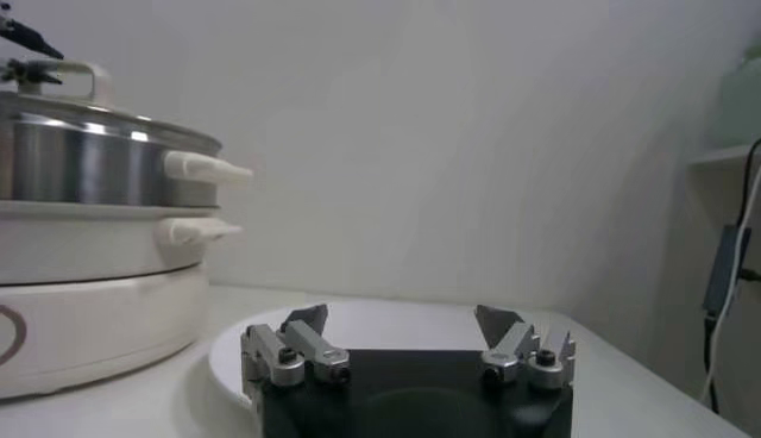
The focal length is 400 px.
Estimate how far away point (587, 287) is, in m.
0.713
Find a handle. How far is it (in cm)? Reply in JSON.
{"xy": [188, 166], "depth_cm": 34.1}
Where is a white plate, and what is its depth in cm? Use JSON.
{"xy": [369, 323], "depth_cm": 50.2}
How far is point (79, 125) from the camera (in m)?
0.286
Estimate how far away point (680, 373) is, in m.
0.729
